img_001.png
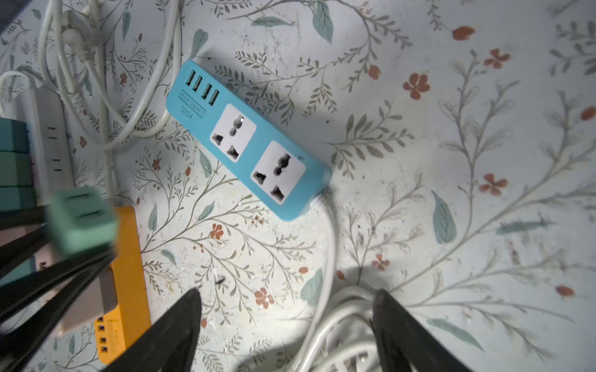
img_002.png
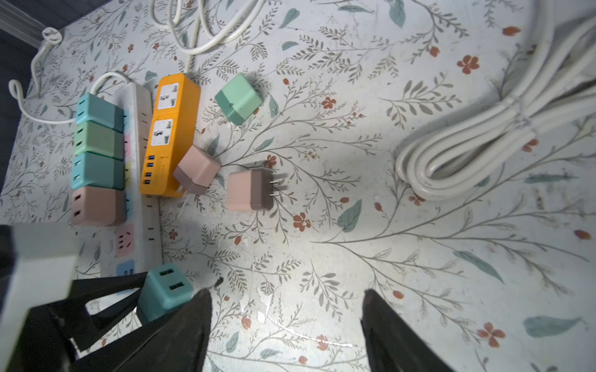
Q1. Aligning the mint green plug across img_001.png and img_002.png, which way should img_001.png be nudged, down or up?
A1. Up.

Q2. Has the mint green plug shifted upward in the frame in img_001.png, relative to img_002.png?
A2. No.

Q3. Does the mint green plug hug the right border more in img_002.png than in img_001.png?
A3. Yes.

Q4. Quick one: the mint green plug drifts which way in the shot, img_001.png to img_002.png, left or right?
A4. Right.

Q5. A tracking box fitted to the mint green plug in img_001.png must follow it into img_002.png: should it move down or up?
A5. Up.

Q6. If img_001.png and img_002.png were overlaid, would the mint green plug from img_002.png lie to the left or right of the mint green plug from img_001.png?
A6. Right.

